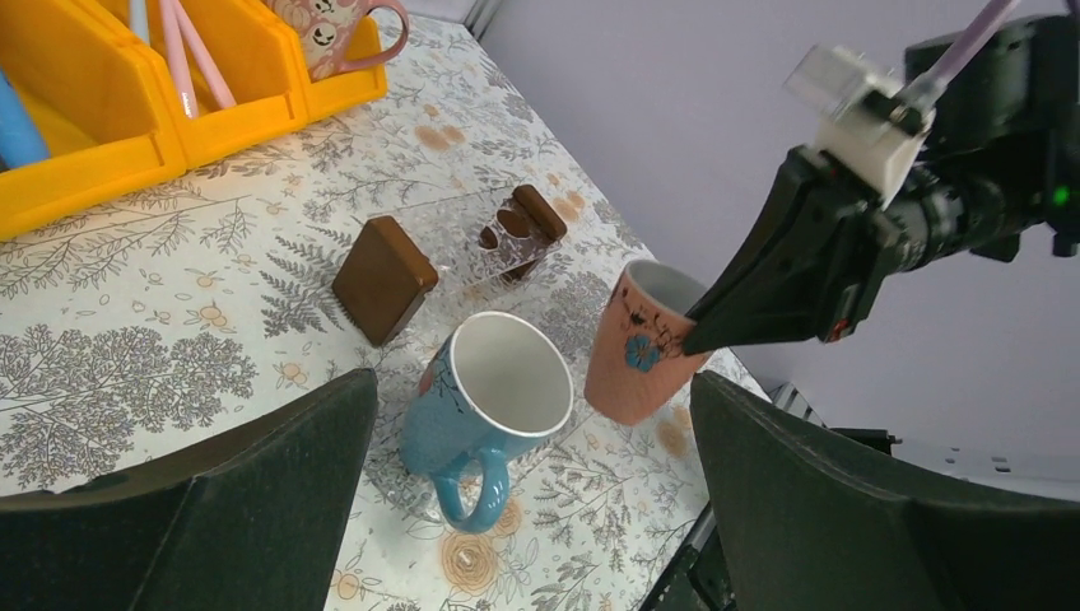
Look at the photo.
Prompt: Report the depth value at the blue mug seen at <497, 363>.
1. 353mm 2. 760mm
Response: 1

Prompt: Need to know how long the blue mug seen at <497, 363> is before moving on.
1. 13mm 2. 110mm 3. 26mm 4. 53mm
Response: 2

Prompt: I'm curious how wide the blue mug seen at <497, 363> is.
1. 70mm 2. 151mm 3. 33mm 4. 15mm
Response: 1

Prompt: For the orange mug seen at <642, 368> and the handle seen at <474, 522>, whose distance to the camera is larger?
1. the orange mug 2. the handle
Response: 1

